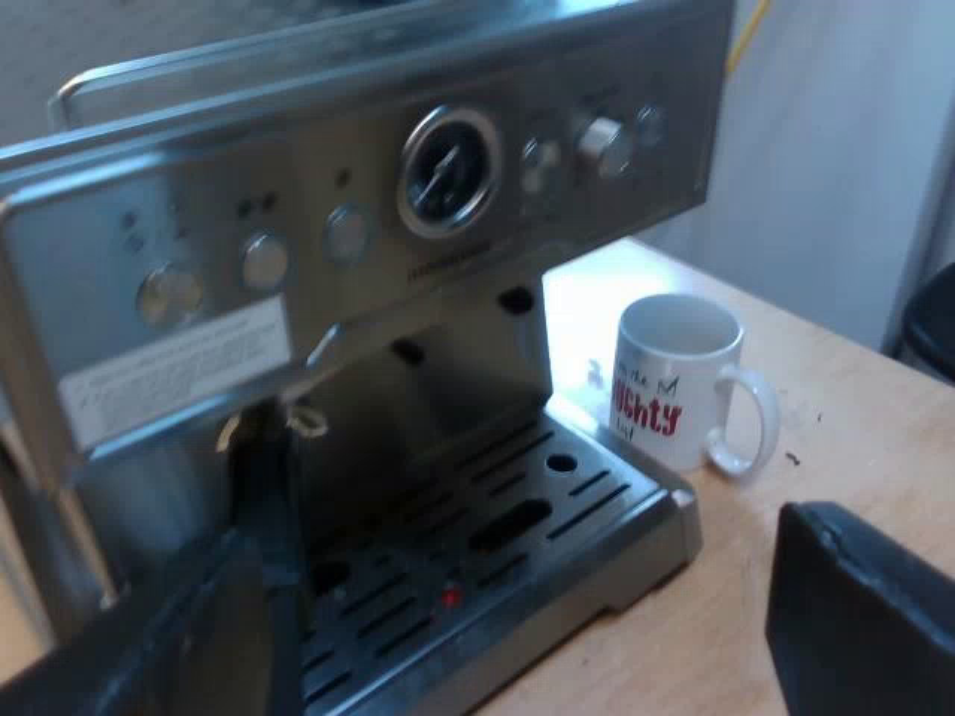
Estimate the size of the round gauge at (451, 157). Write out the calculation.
Actual size ~ 4.4 cm
Edge pixels: (442, 237), (457, 110)
Size in the image = sqrt((457 - 442)**2 + (237 - 110)**2) = 128 px
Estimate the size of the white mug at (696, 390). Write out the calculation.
Actual size ~ 11.4 cm
Edge pixels: (689, 468), (706, 301)
Size in the image = sqrt((706 - 689)**2 + (468 - 301)**2) = 168 px
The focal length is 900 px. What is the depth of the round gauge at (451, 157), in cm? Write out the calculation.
Depth = focal length * actual size / size in the image = 900 * 4.4 / 128 = 30.9 cm
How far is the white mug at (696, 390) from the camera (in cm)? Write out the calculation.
Depth = focal length * actual size / size in the image = 900 * 11.4 / 168 = 61.1 cm
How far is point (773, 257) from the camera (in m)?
1.590
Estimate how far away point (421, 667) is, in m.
0.417
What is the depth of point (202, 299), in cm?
26.7
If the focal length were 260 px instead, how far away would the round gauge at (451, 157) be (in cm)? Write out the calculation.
Depth = focal length * actual size / size in the image = 260 * 4.4 / 128 = 8.9 cm
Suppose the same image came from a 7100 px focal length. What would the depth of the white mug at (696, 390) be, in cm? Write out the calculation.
Depth = focal length * actual size / size in the image = 7100 * 11.4 / 168 = 481.8 cm
